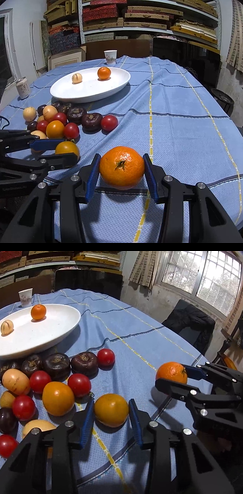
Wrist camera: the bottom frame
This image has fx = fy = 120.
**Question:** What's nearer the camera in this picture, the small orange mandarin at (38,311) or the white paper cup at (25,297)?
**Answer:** small orange mandarin

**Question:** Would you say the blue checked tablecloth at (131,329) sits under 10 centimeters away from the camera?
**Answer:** no

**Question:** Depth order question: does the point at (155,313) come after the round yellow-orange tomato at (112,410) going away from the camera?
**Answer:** yes

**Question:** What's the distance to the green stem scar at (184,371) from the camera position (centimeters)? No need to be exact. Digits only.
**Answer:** 13

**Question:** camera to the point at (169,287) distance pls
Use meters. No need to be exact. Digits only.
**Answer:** 1.12

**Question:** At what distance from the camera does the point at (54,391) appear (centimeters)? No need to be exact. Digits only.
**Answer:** 10

